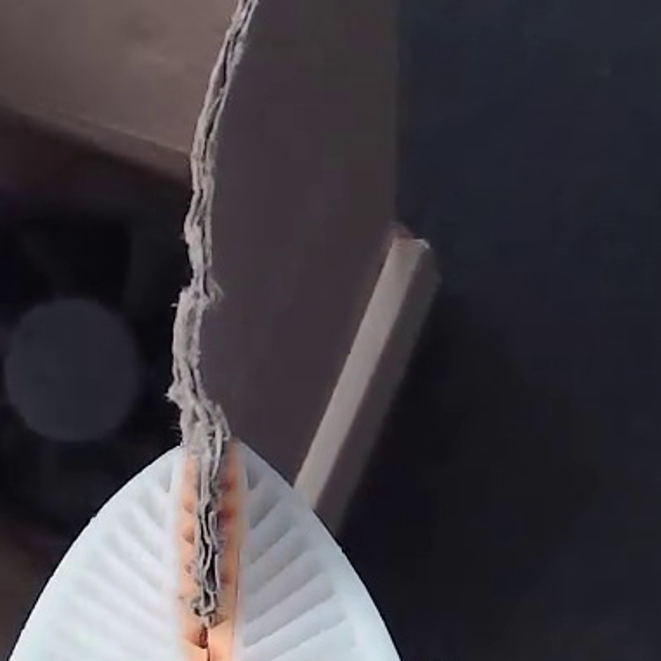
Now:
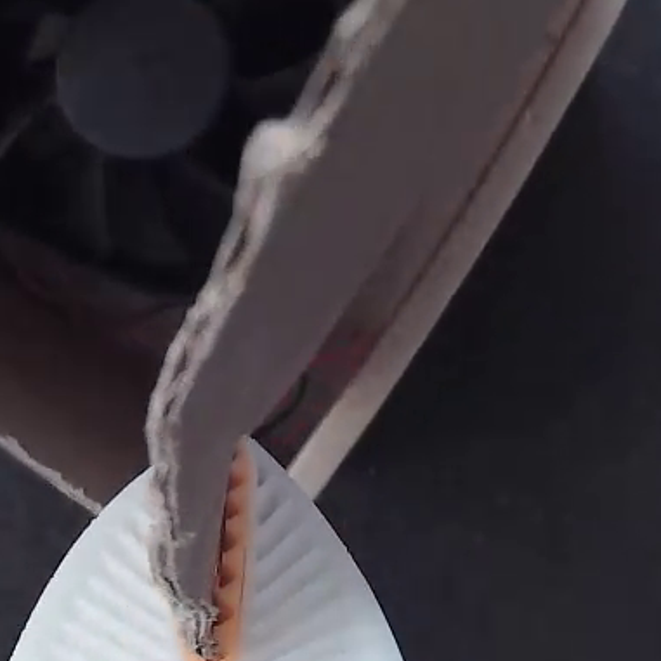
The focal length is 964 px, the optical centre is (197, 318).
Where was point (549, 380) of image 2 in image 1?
[421, 601]
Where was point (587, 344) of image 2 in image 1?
[452, 569]
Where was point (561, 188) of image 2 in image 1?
[421, 443]
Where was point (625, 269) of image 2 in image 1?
[482, 504]
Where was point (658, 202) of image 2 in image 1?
[510, 443]
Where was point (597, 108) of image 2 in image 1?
[451, 369]
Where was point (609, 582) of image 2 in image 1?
out of view
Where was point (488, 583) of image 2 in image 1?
out of view
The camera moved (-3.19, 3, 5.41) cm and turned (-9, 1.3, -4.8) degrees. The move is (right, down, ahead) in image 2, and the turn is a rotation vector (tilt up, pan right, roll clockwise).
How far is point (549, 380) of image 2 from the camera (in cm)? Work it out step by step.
Same point in image 1: (421, 601)
Lens distortion: too large to triangulate
Depth ≈ 21.9 cm
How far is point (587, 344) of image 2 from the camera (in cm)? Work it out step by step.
Same point in image 1: (452, 569)
Lens distortion: too large to triangulate
Depth ≈ 21.6 cm
